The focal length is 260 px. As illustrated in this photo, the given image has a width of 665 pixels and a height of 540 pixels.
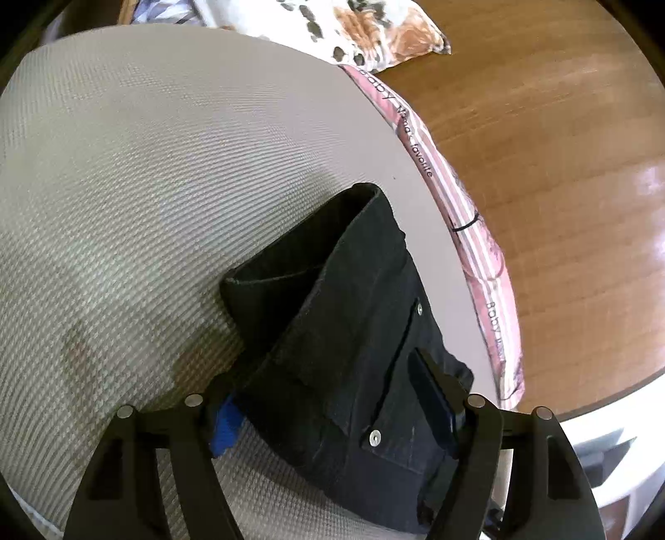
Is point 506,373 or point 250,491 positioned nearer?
point 250,491

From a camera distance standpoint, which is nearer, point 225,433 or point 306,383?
point 225,433

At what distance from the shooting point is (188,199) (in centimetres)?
11.1

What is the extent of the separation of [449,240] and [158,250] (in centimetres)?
50.7

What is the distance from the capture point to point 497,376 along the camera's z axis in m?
0.609

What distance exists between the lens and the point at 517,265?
0.603 meters

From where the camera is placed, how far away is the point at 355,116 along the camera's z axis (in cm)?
33.1

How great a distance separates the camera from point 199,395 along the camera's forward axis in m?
0.073

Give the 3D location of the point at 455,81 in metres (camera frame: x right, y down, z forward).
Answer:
(0.309, -0.497, 0.439)

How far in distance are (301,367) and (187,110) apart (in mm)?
164

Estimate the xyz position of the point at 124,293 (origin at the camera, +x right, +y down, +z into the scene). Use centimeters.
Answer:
(-8.5, 0.6, 7.9)

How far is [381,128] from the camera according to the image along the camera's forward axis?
15.57 inches

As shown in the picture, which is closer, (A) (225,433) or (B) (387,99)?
(A) (225,433)

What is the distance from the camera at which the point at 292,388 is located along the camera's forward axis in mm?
94

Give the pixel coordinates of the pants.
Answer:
(357,332)

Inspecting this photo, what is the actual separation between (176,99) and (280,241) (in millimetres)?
122

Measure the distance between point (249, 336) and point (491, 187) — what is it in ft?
2.252

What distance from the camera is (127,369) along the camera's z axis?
7.2 cm
